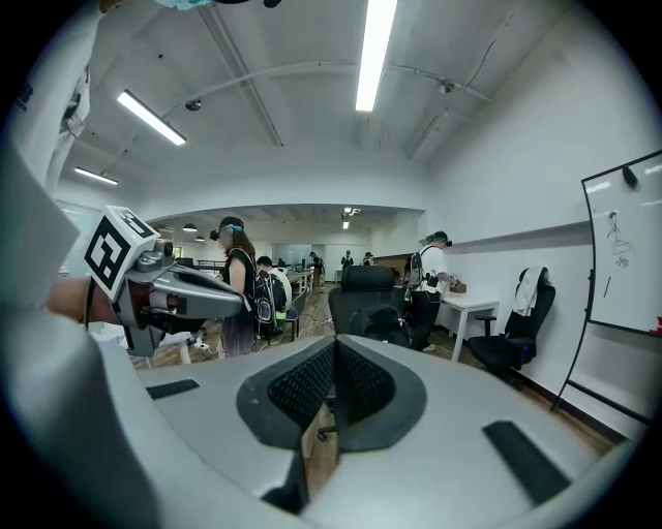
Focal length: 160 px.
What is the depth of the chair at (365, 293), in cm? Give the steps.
Physical size ≈ 47.0 cm
Edges: (329, 307), (394, 284)
Apparent size = √((394 − 329)² + (307 − 284)²) = 69 px
Distance from the camera = focal length × physical size / apparent size = 160 × 47.0 / 69 = 109.0 cm
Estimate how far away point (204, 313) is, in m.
0.130
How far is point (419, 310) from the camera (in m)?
1.648
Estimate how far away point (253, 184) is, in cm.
259.1
